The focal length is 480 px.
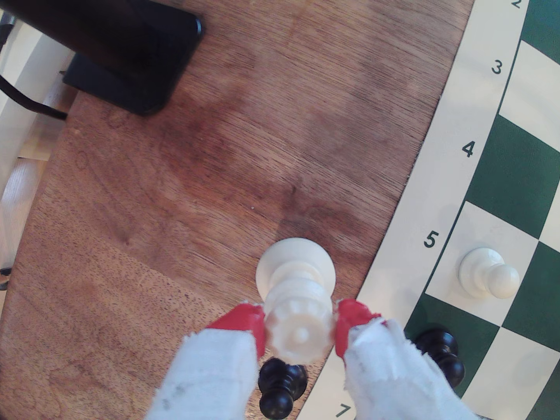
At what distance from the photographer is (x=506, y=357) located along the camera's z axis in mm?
164

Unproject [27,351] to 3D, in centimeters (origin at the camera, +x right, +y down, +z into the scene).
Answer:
(-11.9, 6.5, 18.5)

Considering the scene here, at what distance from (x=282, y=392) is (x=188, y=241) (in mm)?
66

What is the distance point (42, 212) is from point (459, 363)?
17.3 centimetres

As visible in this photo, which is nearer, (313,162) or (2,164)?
(313,162)

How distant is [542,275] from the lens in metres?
0.16

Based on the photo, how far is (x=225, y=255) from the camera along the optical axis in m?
0.17

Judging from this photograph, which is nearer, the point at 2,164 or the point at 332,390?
the point at 332,390

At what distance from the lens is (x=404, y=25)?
16.8 centimetres

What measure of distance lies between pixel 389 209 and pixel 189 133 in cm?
7.8

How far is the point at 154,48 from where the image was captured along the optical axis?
170mm

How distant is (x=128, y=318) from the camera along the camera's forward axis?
17.9 cm

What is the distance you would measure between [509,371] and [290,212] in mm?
109

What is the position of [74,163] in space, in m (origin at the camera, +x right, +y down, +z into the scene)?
(-0.085, -0.020, 0.181)

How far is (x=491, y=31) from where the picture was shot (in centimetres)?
16.4

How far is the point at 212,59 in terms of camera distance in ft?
0.57

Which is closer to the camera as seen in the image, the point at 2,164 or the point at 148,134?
the point at 148,134

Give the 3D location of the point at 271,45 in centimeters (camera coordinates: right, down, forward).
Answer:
(-0.3, -6.2, 17.2)

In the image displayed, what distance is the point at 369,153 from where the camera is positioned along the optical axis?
0.17m

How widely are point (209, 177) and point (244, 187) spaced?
0.01 m

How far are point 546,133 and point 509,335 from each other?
0.270ft
